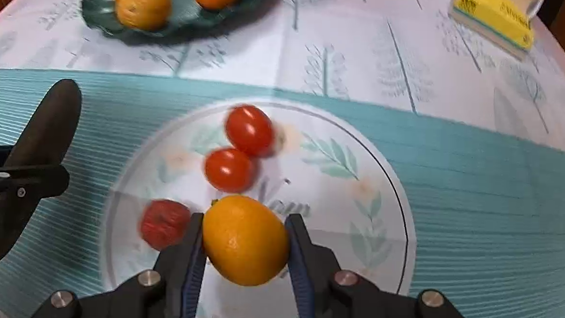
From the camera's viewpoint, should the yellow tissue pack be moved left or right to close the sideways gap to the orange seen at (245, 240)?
Left.

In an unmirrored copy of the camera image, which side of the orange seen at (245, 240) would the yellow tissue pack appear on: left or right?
Right.

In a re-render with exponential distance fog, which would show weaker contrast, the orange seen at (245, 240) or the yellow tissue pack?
The yellow tissue pack.

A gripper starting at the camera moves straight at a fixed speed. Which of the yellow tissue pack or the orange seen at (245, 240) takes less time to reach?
The orange.

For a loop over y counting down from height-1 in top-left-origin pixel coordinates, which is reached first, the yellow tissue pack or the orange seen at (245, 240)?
The orange.

